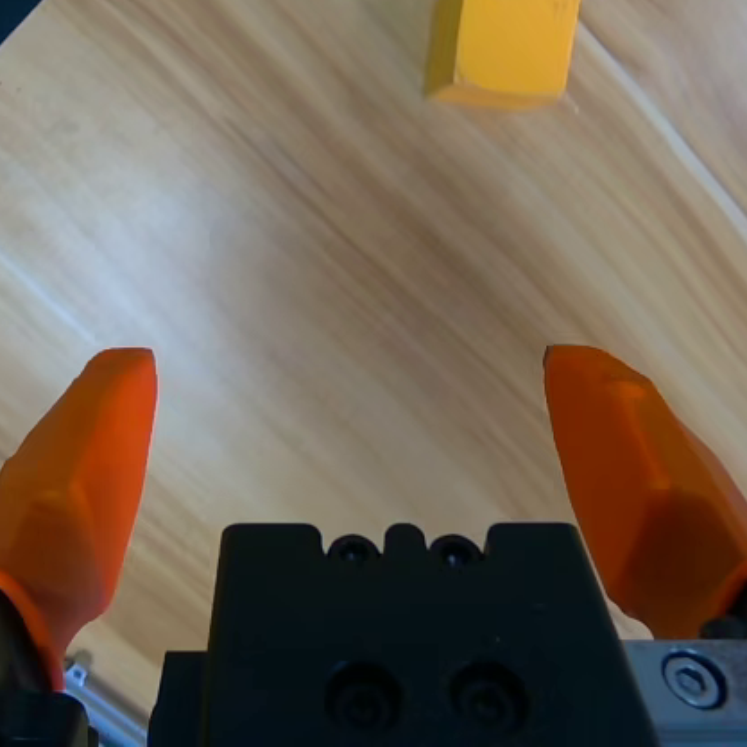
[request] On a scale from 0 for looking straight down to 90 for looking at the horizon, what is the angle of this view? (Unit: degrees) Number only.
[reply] 17
